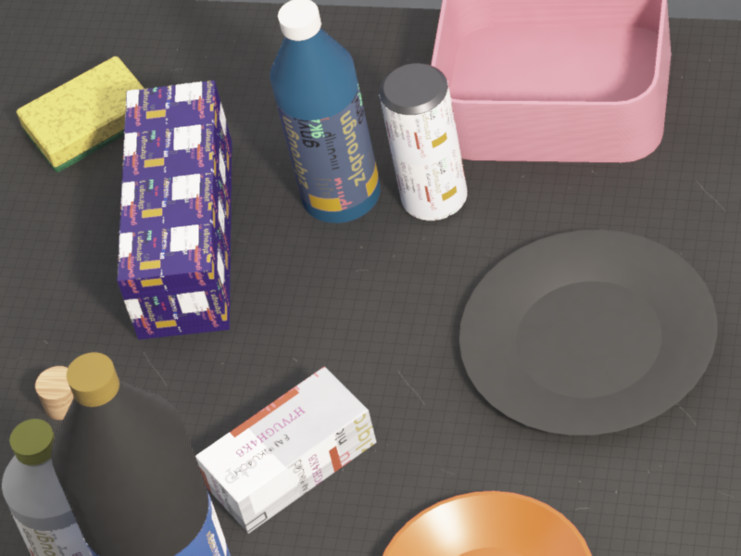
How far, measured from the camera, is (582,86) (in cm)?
204.9

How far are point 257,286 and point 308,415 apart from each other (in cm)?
17.4

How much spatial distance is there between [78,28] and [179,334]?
0.37m

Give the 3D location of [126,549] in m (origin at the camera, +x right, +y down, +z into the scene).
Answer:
(-0.159, 0.177, 1.620)

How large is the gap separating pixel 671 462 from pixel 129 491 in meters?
0.44

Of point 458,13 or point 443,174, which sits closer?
point 443,174

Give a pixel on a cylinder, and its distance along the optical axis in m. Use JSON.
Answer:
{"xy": [55, 392], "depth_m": 1.900}

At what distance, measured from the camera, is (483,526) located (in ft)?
5.86

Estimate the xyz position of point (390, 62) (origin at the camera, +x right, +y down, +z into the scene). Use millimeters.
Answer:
(17, -181, 2102)

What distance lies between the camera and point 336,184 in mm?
1964

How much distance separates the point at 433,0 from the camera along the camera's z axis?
333.6 cm

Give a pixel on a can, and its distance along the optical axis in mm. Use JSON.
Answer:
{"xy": [423, 141], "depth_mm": 1908}

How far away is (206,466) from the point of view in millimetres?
1817

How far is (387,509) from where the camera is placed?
1822 millimetres

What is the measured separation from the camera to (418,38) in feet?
6.94

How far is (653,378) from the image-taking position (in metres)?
1.85

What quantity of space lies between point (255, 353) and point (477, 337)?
0.575 ft

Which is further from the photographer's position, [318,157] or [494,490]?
[318,157]

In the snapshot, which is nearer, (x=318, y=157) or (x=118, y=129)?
(x=318, y=157)
